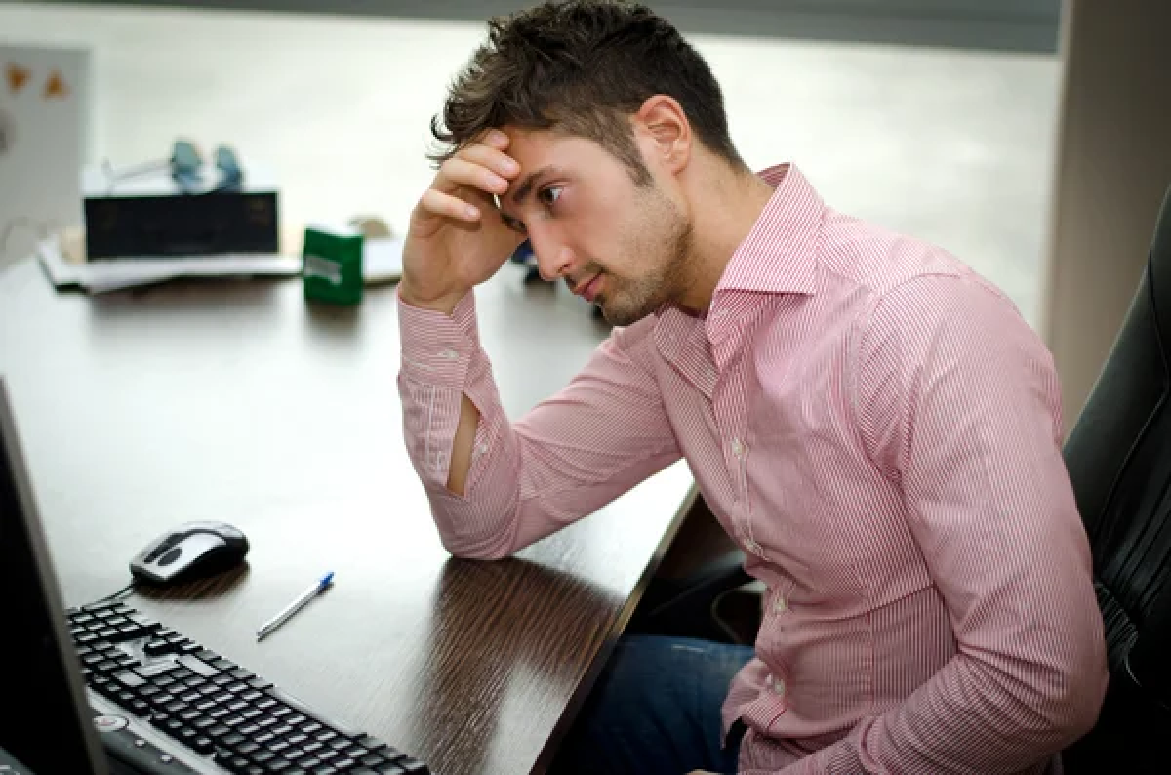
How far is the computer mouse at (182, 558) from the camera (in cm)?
131.2
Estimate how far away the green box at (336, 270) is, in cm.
210.7
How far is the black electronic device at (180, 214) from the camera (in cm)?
220.3
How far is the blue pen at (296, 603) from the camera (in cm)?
125.8
